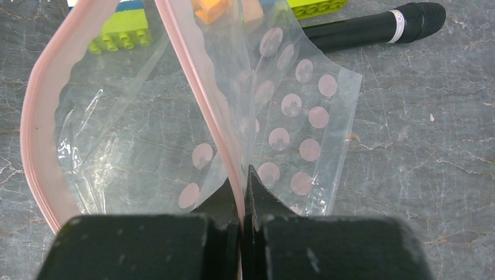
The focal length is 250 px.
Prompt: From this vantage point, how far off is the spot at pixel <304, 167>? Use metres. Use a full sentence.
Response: The spot at pixel <304, 167> appears at a camera distance of 0.287 m.

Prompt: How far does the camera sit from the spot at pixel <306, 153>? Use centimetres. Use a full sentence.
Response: From where the picture was taken, the spot at pixel <306, 153> is about 28.8 cm away.

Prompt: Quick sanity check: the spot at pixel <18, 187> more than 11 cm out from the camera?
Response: Yes.

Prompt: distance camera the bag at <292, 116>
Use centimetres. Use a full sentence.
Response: From the viewpoint of this photo, the bag at <292, 116> is 28.8 cm away.

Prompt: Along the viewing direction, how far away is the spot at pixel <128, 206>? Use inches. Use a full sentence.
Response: Measured from the camera, the spot at pixel <128, 206> is 9.8 in away.

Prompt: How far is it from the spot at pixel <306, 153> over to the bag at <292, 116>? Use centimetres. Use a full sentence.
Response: The direct distance between the spot at pixel <306, 153> and the bag at <292, 116> works out to 4.5 cm.

